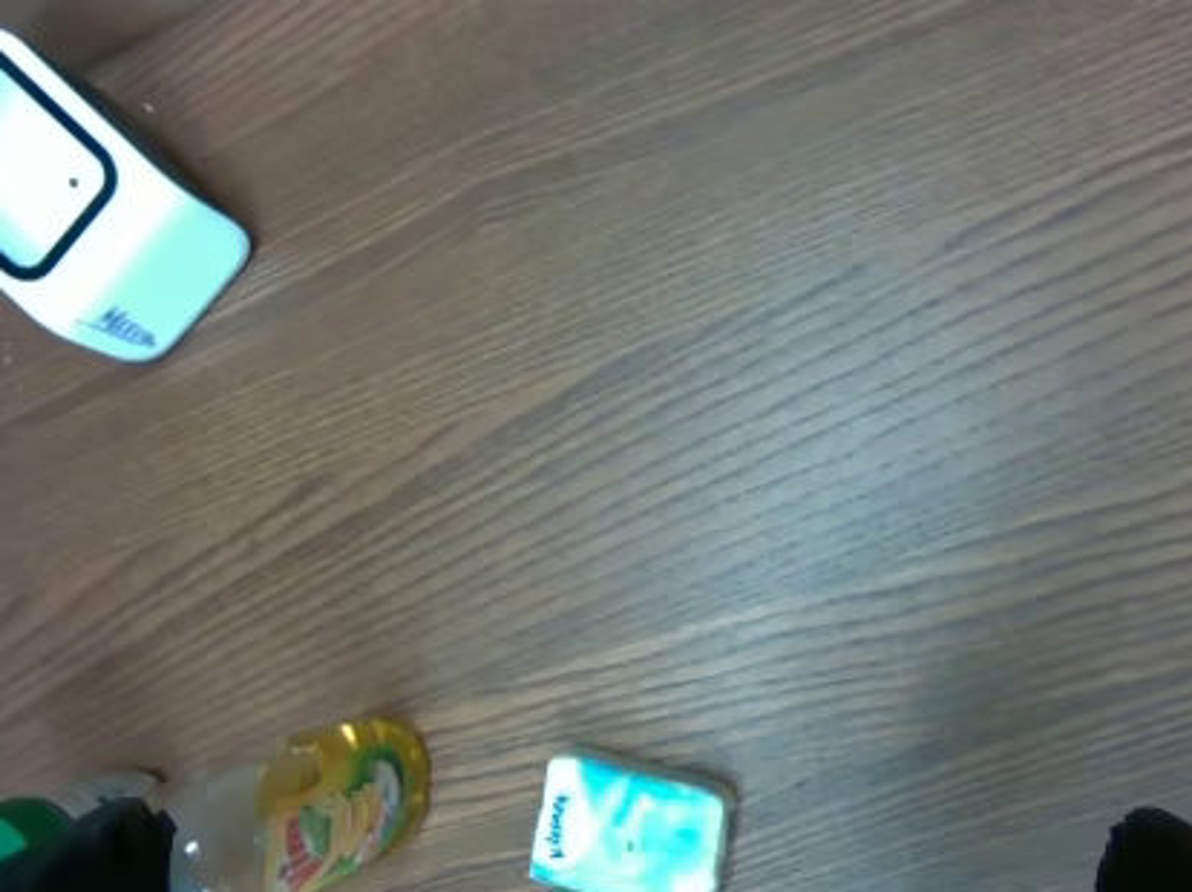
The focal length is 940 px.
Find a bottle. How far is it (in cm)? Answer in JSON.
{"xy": [286, 821], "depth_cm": 32.4}
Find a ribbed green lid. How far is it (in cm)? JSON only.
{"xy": [12, 824], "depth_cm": 37.4}
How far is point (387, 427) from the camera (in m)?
0.433
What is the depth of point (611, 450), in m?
0.406
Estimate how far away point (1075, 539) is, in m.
0.358
